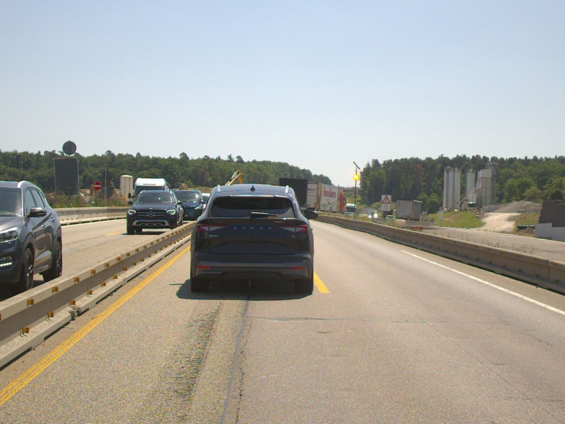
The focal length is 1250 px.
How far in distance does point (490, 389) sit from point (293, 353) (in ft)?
7.76

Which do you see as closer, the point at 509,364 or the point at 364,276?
the point at 509,364

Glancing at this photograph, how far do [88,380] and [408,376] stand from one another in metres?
2.66

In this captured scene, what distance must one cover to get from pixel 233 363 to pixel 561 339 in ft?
14.0

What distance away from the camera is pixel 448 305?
659 inches

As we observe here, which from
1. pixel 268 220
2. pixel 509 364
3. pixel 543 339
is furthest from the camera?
pixel 268 220

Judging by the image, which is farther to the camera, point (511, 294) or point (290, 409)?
point (511, 294)

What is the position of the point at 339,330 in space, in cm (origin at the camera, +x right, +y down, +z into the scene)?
(63, 130, 1386)

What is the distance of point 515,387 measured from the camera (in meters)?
10.0

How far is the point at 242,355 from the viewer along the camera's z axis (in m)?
11.5

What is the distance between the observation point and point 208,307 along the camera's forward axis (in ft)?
53.8

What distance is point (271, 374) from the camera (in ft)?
34.2

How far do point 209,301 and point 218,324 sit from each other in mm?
2895

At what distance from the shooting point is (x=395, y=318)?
50.5 feet

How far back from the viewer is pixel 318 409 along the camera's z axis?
8.78m

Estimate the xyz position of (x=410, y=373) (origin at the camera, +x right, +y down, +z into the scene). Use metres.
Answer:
(1.07, 1.35, 10.56)

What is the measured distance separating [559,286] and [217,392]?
13.3 meters

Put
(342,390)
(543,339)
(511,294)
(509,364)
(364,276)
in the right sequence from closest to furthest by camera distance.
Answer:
(342,390) → (509,364) → (543,339) → (511,294) → (364,276)

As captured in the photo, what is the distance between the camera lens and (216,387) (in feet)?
31.8

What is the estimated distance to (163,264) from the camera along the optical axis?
24896 mm

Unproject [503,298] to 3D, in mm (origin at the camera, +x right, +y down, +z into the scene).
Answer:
(3332, 1295, 18942)

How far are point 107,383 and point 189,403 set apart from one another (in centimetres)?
126

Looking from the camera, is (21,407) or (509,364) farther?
(509,364)
